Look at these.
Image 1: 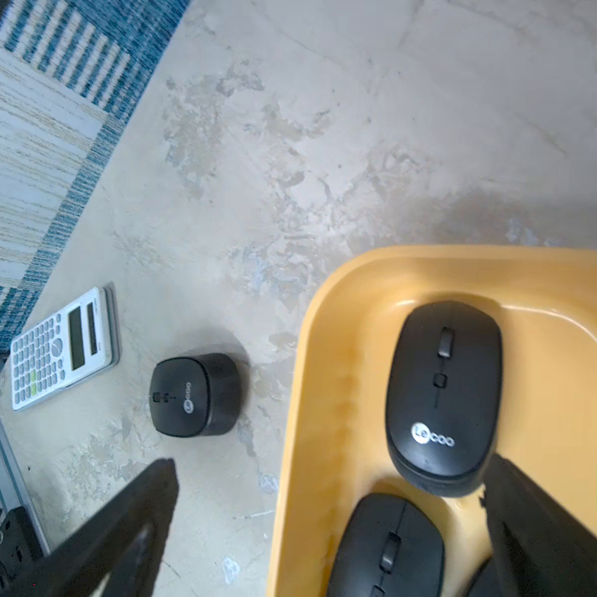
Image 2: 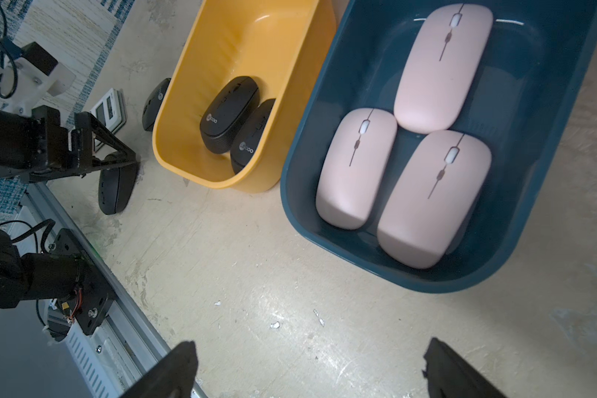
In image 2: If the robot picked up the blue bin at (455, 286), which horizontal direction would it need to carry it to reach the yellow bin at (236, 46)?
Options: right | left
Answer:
left
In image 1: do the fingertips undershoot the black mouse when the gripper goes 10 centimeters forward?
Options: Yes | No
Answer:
No
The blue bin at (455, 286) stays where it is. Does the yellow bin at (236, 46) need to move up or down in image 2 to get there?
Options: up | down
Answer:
down
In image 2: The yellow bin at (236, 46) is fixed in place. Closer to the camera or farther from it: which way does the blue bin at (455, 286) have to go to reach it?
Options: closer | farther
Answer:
farther
